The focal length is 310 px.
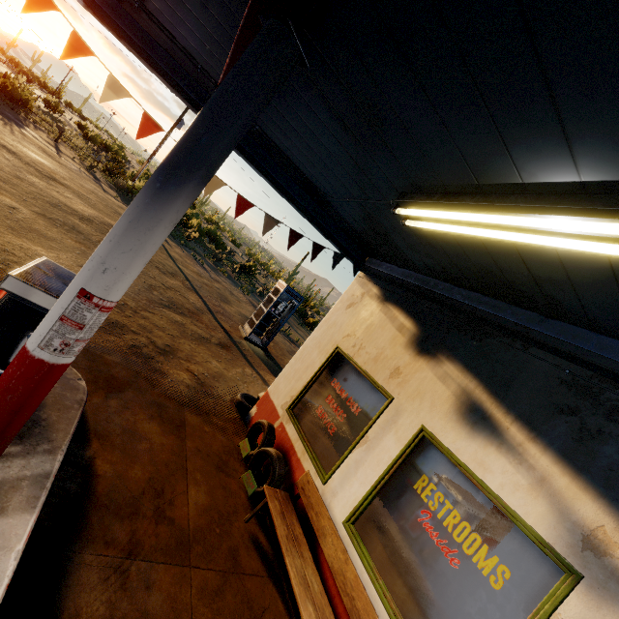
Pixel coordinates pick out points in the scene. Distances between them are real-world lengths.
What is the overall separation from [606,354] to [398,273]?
119 inches

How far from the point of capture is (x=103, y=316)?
203 centimetres

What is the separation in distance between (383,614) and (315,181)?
5.16m

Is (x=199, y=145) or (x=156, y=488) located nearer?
(x=199, y=145)

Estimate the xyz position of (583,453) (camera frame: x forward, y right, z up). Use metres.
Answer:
(2.66, 2.36, -1.23)

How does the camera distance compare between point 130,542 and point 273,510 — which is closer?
point 130,542

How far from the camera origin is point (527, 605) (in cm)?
246

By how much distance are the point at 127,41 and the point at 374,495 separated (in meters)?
6.45

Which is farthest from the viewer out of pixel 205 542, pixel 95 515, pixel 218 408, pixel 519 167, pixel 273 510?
pixel 218 408

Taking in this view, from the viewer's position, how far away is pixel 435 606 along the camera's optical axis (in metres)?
2.85

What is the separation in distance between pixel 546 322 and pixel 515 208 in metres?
1.87

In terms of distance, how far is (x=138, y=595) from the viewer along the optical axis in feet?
8.71

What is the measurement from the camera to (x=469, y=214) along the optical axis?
229 centimetres

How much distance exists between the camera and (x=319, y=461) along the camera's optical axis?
15.4 feet

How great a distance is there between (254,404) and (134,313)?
360 cm

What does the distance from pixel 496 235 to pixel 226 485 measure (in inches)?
183

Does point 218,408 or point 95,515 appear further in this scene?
point 218,408

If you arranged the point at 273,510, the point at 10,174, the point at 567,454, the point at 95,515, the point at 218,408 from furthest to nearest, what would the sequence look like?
the point at 10,174, the point at 218,408, the point at 273,510, the point at 95,515, the point at 567,454

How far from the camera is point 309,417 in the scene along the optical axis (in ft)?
17.7

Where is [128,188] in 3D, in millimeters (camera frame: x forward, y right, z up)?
(23141, -13559, 9075)

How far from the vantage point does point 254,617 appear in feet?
10.4

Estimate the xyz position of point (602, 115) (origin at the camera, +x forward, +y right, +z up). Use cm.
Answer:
(133, 126, 83)

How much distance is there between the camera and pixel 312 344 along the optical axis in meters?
6.39
